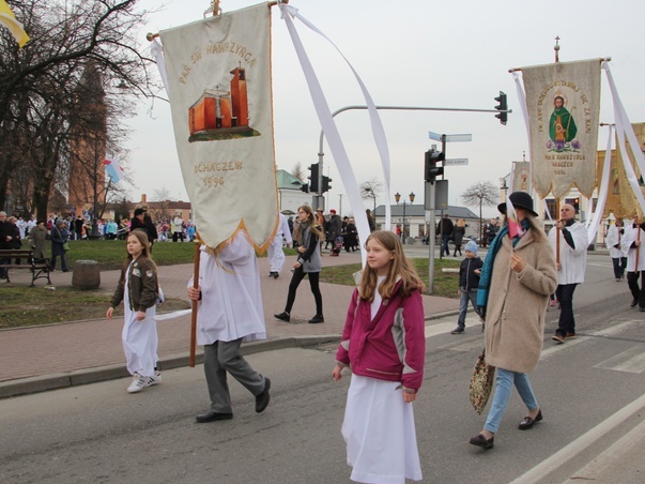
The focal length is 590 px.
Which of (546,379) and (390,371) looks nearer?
(390,371)

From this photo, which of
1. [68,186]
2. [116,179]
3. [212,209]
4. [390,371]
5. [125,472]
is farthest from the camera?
[68,186]

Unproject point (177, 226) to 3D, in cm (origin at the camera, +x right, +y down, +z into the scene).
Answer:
(-995, -106, 4050)

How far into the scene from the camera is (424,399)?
5.71 metres

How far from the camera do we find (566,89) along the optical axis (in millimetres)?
10103

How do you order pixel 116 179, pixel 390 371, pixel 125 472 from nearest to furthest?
pixel 390 371
pixel 125 472
pixel 116 179

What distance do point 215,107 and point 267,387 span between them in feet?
8.16

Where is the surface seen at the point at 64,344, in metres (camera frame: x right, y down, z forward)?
(-3.39, 1.35, 7.80)

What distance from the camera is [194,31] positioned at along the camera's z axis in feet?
16.9

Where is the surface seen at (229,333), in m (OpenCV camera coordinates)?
(-0.78, 0.77, 4.94)

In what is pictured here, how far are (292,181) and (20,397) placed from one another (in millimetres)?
72939

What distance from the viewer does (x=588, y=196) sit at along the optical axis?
9856mm

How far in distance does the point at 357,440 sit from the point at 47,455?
8.07 ft

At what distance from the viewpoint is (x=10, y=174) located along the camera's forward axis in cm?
2789

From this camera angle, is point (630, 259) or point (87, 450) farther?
point (630, 259)

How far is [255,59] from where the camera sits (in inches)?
193

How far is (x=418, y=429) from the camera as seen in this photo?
4.85 metres

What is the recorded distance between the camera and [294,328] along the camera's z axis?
9.38 metres

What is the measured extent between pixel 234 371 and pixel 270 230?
48.9 inches

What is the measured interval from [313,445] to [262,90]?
9.41 ft

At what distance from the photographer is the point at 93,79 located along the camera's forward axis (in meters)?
14.1

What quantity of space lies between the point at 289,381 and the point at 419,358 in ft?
11.1

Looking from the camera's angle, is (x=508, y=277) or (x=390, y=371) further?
(x=508, y=277)
